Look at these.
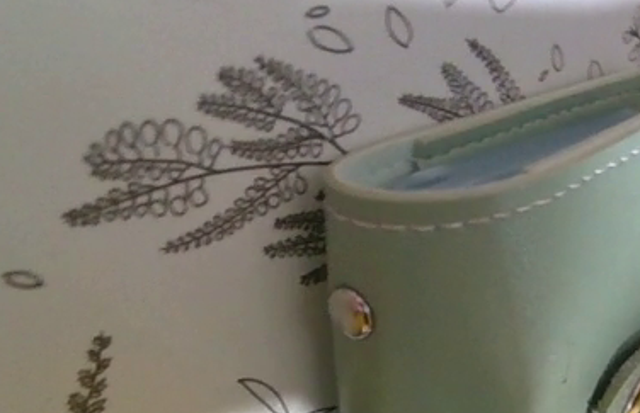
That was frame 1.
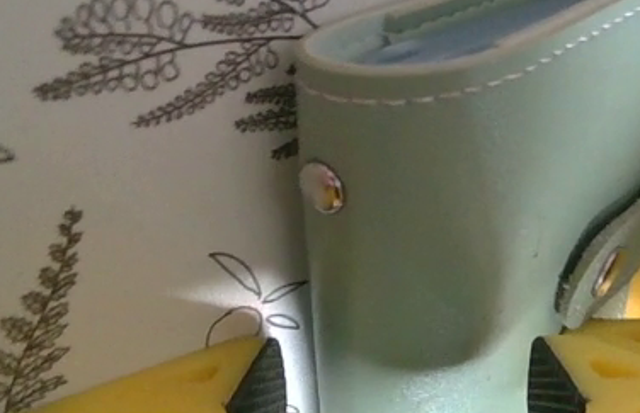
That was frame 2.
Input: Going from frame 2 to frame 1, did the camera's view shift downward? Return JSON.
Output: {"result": "no"}
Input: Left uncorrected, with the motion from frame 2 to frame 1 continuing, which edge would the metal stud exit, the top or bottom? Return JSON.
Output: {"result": "bottom"}
